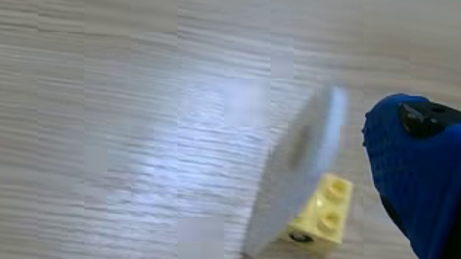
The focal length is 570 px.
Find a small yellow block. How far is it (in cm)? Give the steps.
Location: (323, 211)
Opposite edges: (313, 240), (328, 173)
Size in the image = √((328 − 313)² + (240 − 173)²) = 69 px
True size ≈ 3.2 cm
Depth = focal length × true size / size in the image = 570 × 3.2 / 69 = 26.4 cm
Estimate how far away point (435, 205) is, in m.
0.092
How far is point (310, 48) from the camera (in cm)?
33.6
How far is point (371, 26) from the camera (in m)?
0.352
